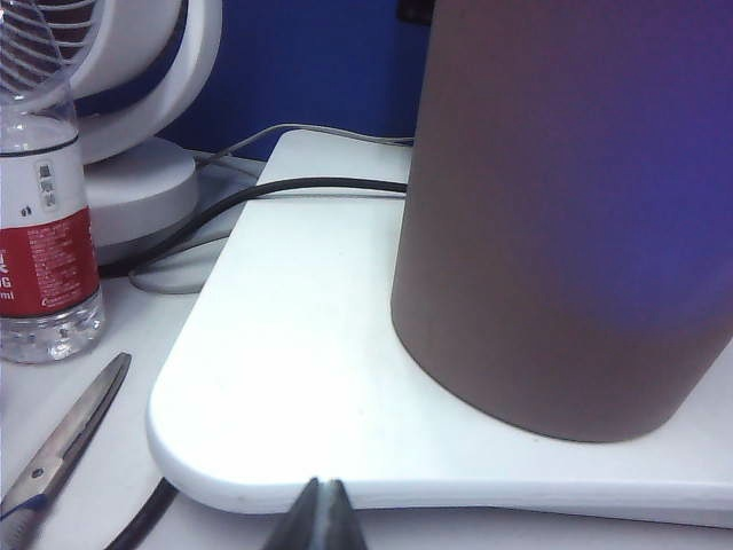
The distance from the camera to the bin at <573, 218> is 18.4 centimetres.
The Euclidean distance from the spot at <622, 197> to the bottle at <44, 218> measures 27.0 centimetres.
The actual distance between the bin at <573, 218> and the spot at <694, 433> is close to 15.3 centimetres.
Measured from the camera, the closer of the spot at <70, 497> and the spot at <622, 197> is the spot at <622, 197>.
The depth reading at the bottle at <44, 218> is 26.9 centimetres.
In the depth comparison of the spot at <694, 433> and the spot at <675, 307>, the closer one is the spot at <675, 307>.
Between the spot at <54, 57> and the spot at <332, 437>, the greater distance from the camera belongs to the spot at <54, 57>.
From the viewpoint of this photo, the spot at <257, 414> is 22.7 centimetres away.
